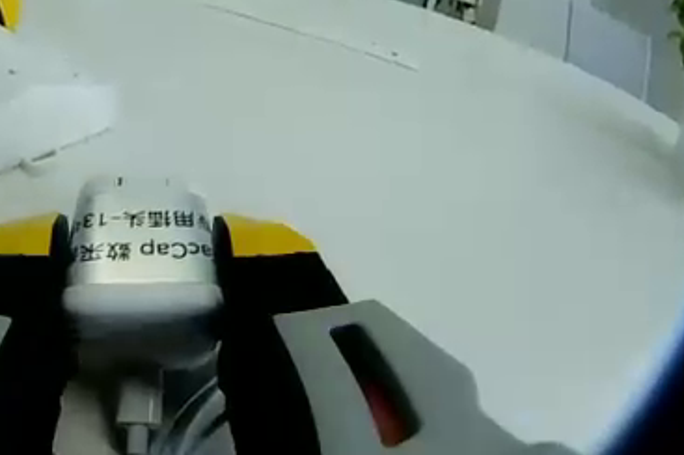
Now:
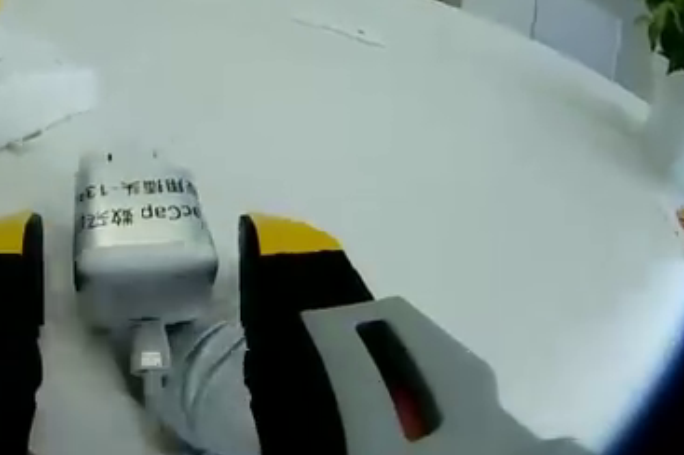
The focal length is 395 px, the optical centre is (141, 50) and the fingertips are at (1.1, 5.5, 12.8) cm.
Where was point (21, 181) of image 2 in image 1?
[31, 199]
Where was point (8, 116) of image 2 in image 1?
[19, 132]
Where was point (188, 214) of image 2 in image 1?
[195, 252]
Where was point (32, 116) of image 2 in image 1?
[45, 134]
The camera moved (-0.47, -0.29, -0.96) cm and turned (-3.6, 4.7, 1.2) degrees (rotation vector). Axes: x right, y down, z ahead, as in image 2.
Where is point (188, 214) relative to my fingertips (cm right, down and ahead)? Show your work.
Same point in image 1: (195, 252)
Lens distortion: too large to triangulate
Depth by eye ≈ 9.4 cm
Right of the camera ≈ 1.2 cm
Down from the camera ≈ 4.2 cm
From the fingertips = (right, down, depth) - fingertips = (1.2, 4.2, 9.4) - (1.1, 5.5, 12.8) = (0.1, -1.3, -3.4) cm
Is that point where the fingertips would close? maybe
